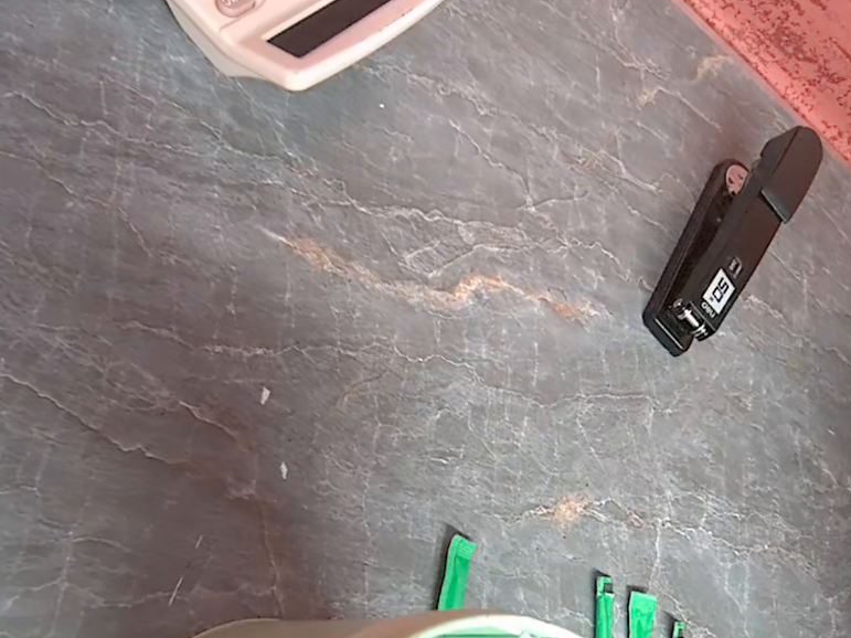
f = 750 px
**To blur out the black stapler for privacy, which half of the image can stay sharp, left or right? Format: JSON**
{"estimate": "left"}

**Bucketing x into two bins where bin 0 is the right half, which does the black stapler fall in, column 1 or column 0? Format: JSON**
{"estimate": "column 0"}

